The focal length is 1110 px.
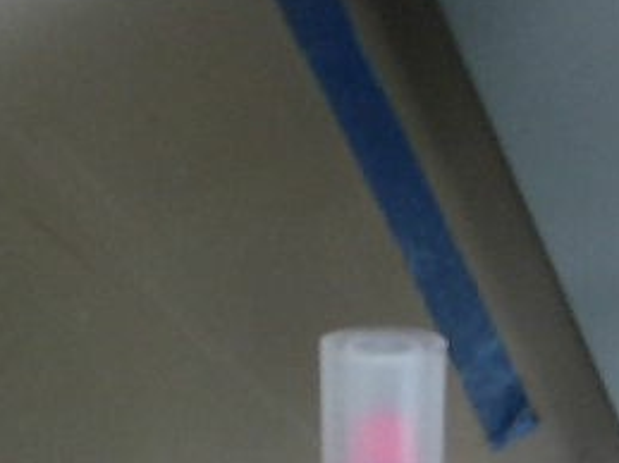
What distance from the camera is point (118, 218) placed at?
0.677ft

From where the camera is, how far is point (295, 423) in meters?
0.211

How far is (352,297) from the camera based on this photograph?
0.207 metres

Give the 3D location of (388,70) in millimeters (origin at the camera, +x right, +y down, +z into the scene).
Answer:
(14, -28, 200)

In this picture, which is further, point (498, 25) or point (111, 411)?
point (111, 411)

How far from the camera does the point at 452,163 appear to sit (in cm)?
20.2

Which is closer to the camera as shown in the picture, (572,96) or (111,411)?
(572,96)

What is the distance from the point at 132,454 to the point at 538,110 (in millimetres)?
100

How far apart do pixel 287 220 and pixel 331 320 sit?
0.021 metres

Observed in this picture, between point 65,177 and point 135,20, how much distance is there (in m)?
0.031

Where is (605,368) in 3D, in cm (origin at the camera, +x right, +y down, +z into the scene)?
(5.3, 2.5, 19.7)

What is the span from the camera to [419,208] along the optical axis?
204 millimetres

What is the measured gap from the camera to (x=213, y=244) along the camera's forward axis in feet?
0.677

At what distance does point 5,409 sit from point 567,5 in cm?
12.7

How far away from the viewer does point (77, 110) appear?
203 millimetres

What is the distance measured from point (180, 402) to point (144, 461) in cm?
1.5

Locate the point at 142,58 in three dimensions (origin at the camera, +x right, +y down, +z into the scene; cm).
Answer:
(-3.0, -3.1, 20.1)

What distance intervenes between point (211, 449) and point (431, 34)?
8.8 cm

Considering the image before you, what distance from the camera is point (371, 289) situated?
0.207m

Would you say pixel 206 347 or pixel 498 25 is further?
pixel 206 347

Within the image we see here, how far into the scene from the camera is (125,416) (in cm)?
21.2
